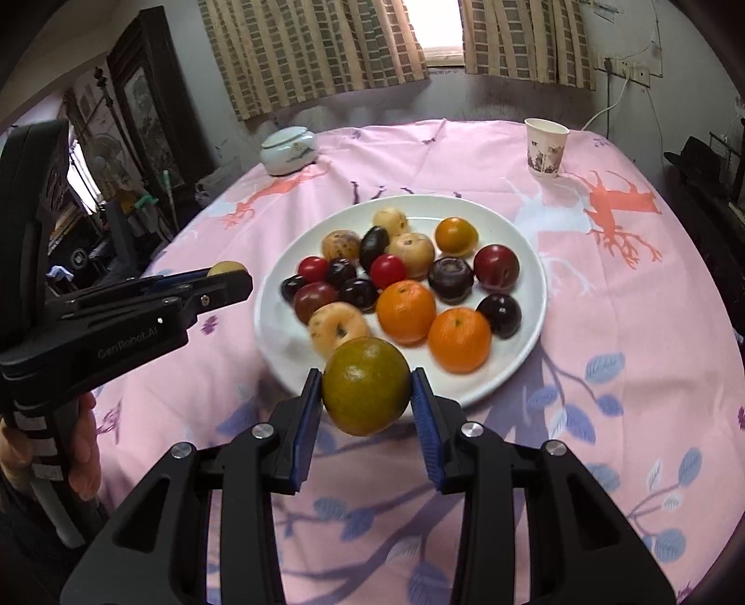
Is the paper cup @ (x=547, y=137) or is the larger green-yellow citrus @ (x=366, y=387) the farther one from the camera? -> It's the paper cup.
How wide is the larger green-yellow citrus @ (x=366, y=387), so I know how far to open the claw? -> Looks like 3.7cm.
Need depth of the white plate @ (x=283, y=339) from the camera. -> It's 24.2cm away.
